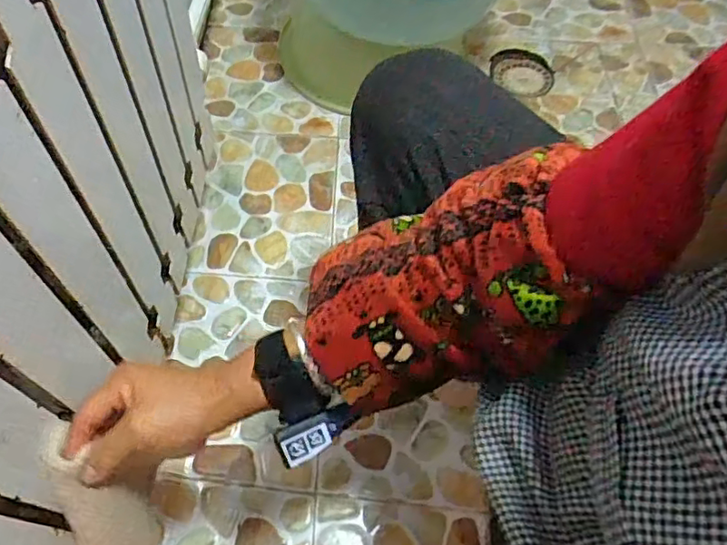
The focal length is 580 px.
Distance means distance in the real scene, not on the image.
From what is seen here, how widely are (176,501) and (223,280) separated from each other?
1.026 feet

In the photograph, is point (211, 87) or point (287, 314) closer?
point (287, 314)

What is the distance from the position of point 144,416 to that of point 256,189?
24.44 inches

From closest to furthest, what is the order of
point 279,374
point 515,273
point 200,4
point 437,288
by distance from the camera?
point 515,273 < point 437,288 < point 279,374 < point 200,4

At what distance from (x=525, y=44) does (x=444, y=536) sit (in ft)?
3.107

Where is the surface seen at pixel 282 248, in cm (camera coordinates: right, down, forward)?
(-13.5, -4.1, 93.6)

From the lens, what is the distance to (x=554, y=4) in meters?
1.302

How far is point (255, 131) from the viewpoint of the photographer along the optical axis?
1048mm

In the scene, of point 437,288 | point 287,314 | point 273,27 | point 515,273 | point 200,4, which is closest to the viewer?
point 515,273

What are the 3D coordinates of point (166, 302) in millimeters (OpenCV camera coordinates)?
(-242, 36, 690)

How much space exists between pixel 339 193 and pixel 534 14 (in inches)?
25.28

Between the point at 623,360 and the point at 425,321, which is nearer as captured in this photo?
the point at 623,360

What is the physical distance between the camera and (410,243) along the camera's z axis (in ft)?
1.417

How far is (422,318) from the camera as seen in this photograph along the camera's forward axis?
41.7 cm

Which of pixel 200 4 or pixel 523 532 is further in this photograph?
pixel 200 4

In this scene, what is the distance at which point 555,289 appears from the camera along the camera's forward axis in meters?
0.366

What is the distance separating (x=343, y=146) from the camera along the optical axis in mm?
1041

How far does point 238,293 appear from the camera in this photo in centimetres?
88.9

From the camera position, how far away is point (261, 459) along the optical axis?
0.795m

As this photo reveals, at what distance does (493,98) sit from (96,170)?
35.4 cm

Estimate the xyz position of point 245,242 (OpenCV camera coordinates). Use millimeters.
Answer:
(-196, -50, 934)

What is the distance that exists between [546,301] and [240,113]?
2.757 feet

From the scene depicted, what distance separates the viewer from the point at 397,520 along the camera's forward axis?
782 mm
